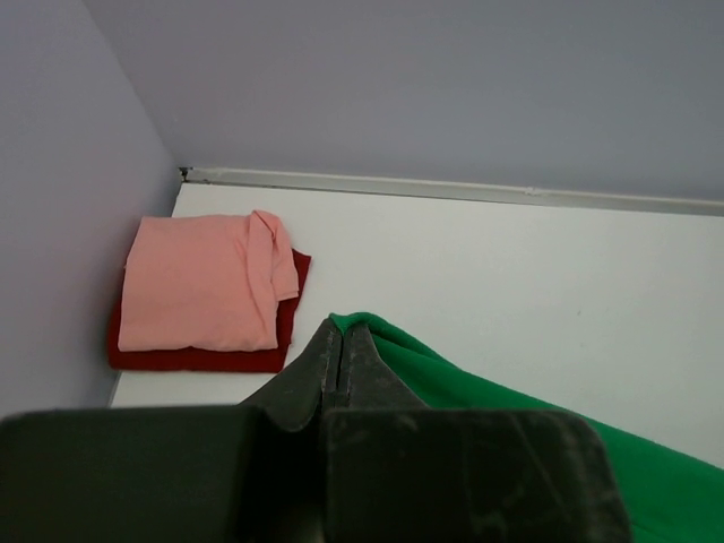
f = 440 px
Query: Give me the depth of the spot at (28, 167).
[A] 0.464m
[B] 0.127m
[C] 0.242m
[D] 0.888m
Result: A
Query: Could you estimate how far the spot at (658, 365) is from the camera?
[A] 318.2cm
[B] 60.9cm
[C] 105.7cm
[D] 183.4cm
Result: B
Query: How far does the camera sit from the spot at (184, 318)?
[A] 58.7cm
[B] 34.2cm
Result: A
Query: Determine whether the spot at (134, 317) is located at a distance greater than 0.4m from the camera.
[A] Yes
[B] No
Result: A
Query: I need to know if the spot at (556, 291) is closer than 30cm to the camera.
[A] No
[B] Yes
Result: A
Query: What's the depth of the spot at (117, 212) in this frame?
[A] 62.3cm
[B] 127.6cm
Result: A
